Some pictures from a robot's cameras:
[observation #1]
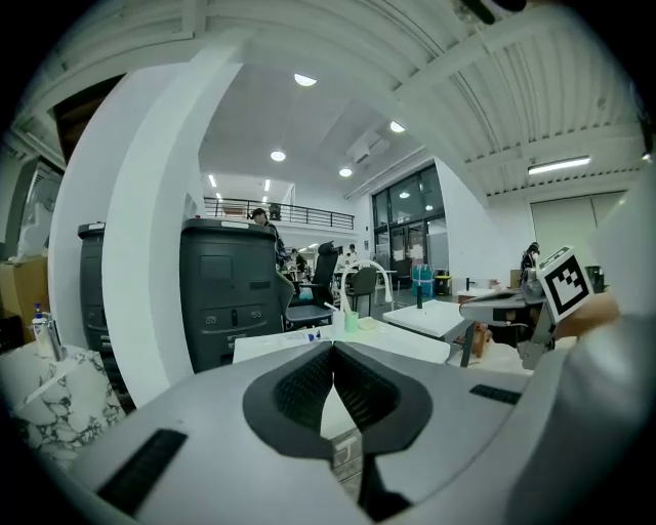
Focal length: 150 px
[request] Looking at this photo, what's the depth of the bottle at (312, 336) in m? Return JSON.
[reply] {"result_m": 0.66}
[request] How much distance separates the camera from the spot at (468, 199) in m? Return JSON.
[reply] {"result_m": 3.31}
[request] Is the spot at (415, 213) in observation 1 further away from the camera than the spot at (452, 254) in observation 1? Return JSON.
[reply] {"result": true}
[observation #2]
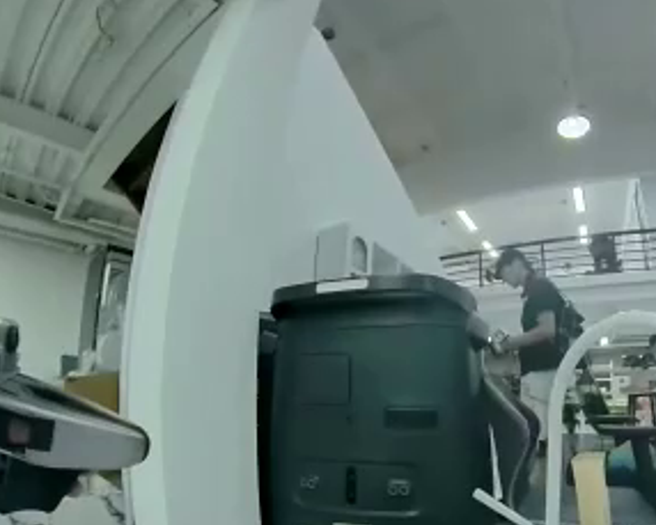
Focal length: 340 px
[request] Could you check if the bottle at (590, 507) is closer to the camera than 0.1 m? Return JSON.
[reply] {"result": false}
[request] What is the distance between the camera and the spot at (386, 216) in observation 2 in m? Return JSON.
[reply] {"result_m": 3.46}
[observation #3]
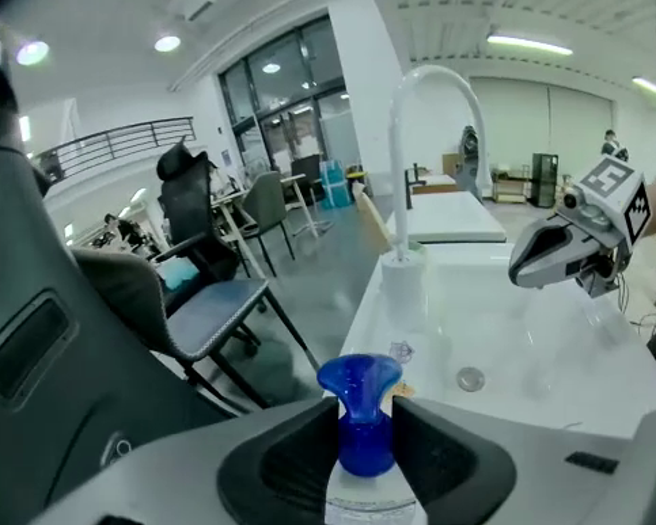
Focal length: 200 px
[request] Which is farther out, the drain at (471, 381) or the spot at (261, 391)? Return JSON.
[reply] {"result": "spot at (261, 391)"}
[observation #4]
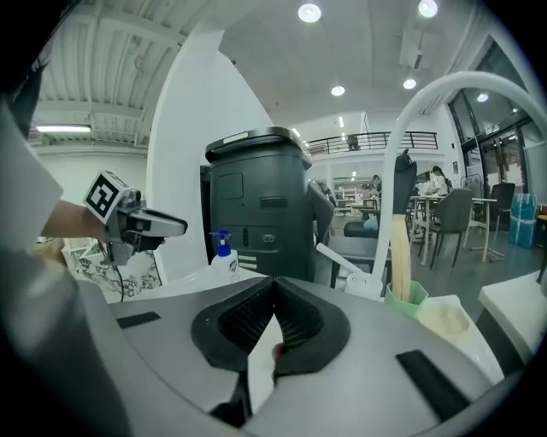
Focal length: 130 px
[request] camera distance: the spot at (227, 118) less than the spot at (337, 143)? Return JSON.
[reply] {"result": true}
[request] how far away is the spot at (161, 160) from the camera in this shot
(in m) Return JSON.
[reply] {"result_m": 0.44}
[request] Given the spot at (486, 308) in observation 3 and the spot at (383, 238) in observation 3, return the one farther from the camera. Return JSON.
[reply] {"result": "spot at (486, 308) in observation 3"}
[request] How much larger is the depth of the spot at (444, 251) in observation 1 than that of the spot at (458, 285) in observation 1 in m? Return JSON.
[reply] {"result_m": 0.58}
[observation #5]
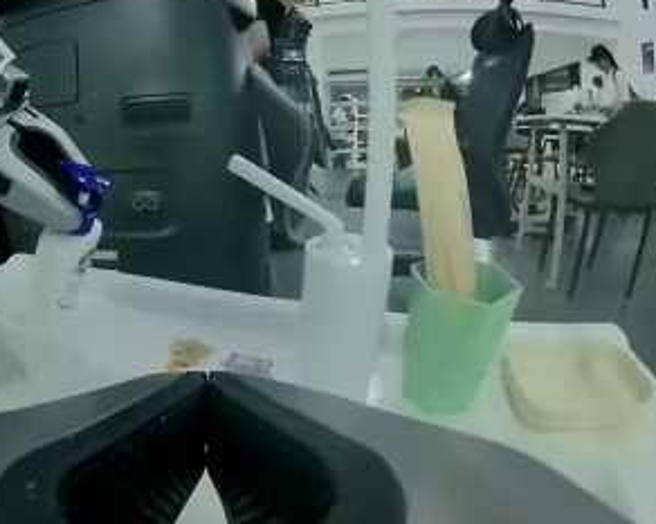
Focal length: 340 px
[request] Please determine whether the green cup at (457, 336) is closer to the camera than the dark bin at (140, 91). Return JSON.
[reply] {"result": true}
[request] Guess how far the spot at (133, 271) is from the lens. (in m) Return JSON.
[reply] {"result_m": 0.56}
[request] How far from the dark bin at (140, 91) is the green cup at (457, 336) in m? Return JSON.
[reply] {"result_m": 0.55}
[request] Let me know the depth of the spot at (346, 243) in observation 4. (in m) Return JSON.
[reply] {"result_m": 0.77}
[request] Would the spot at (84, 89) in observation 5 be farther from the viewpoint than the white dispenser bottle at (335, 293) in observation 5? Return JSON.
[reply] {"result": true}
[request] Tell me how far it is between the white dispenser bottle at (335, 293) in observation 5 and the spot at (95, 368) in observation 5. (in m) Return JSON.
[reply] {"result_m": 0.21}
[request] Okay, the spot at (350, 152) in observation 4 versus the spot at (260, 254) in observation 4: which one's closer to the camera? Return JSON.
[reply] {"result": "spot at (260, 254) in observation 4"}
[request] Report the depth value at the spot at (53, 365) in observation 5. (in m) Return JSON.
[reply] {"result_m": 0.24}
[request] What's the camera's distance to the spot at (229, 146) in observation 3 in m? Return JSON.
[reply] {"result_m": 5.09}
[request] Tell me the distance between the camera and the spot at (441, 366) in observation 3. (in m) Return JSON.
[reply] {"result_m": 0.34}
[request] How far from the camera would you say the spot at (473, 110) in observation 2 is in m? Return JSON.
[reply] {"result_m": 5.41}
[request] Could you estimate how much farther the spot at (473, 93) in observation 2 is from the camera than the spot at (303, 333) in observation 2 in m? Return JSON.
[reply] {"result_m": 4.23}
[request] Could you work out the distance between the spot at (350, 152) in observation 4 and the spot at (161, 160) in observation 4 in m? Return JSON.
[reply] {"result_m": 5.95}
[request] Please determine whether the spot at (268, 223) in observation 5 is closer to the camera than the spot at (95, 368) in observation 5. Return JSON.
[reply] {"result": false}
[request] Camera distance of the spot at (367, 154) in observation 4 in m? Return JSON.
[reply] {"result_m": 4.26}
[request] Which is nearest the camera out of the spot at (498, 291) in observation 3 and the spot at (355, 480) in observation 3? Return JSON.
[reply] {"result": "spot at (355, 480) in observation 3"}
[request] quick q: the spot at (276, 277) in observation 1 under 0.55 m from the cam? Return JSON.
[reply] {"result": false}
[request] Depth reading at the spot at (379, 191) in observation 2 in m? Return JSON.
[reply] {"result_m": 3.47}
